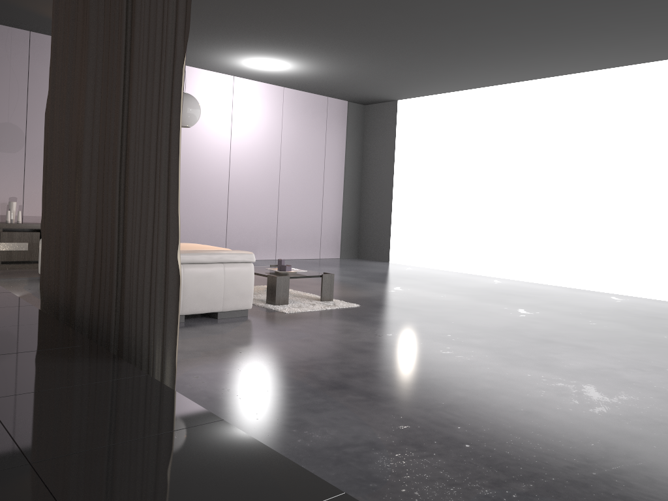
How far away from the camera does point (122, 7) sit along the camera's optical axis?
2678mm

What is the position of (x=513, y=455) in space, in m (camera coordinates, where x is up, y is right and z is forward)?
(-0.90, 0.69, 2.23)

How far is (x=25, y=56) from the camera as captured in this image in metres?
7.36

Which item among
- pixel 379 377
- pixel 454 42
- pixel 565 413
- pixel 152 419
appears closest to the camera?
pixel 152 419

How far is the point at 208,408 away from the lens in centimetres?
258

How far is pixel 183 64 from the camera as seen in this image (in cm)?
221

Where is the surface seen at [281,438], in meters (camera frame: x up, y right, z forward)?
(-0.85, -0.21, 2.28)

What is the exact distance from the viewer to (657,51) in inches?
271

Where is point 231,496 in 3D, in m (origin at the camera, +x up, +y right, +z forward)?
(-0.57, -0.21, 1.20)

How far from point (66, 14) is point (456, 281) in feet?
20.2

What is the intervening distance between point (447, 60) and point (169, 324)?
649 centimetres

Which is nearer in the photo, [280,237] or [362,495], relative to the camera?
[362,495]

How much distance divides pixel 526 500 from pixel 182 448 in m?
1.15

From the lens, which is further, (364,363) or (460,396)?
(364,363)

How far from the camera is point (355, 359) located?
3561 millimetres

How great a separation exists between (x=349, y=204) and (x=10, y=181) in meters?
5.87

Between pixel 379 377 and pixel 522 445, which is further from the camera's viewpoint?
pixel 379 377

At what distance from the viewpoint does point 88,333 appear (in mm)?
2963

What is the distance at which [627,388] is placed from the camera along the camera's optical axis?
3220 mm

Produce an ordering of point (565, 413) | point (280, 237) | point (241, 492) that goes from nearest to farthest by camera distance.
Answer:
point (241, 492) < point (565, 413) < point (280, 237)

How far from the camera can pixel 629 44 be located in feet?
21.9

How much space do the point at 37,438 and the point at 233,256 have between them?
3186 mm

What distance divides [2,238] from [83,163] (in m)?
4.72
